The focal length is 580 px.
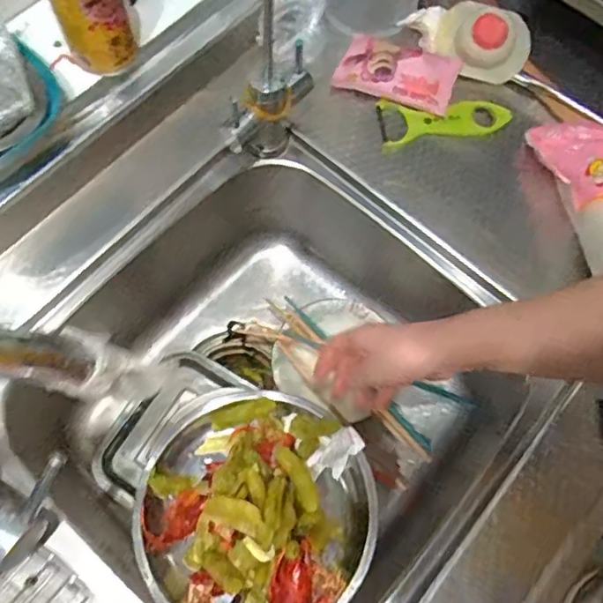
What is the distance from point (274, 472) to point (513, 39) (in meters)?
0.54

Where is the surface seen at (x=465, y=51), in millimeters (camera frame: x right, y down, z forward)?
(183, -278, 646)

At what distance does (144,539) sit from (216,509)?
0.07 metres

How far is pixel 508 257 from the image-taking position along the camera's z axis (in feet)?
1.92

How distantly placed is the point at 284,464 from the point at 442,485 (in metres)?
0.32

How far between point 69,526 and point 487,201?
502 mm

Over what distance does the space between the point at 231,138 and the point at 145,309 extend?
1.031 ft

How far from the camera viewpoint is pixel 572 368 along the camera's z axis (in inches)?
16.26

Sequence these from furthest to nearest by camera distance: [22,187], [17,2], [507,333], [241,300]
[241,300]
[17,2]
[22,187]
[507,333]

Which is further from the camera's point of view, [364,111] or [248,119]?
[364,111]

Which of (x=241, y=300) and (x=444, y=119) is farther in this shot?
(x=241, y=300)

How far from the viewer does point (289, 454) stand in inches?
15.88

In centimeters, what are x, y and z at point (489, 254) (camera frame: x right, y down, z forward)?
(19.1, -4.8, 59.1)

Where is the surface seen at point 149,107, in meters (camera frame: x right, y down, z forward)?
(-0.159, -0.204, 0.608)

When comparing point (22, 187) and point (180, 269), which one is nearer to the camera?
point (22, 187)

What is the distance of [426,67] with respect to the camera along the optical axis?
2.120 ft

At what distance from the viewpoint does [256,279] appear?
77.9cm

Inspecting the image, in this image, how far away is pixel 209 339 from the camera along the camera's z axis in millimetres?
749

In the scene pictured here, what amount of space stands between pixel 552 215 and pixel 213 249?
1.381 feet

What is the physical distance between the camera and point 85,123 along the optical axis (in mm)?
569

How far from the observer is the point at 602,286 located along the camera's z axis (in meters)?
0.40

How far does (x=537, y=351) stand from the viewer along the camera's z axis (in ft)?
1.38

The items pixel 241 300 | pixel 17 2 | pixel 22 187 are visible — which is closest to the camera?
pixel 22 187
